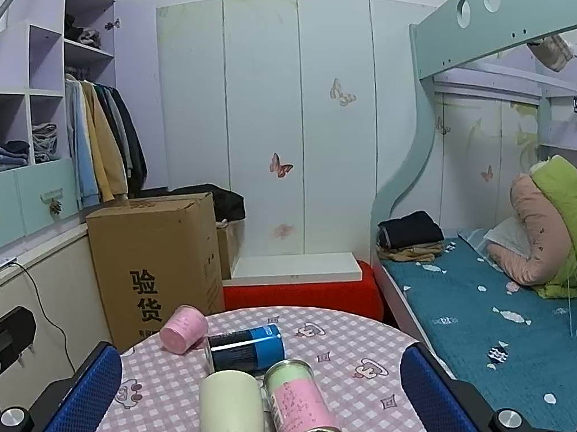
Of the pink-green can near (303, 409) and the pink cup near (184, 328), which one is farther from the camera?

pink cup

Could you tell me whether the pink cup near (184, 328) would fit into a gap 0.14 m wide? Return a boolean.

true

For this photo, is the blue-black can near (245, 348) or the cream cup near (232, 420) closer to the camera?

cream cup

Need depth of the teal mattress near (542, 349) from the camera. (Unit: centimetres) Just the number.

79.8

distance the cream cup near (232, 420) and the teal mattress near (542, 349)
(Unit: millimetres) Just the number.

1044

